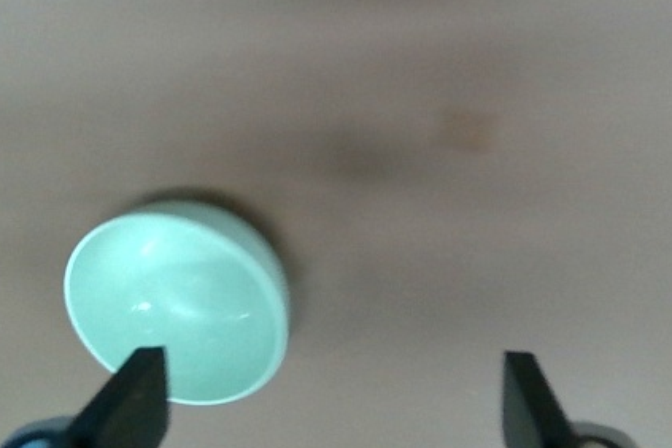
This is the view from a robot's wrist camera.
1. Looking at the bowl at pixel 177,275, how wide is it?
133 millimetres.
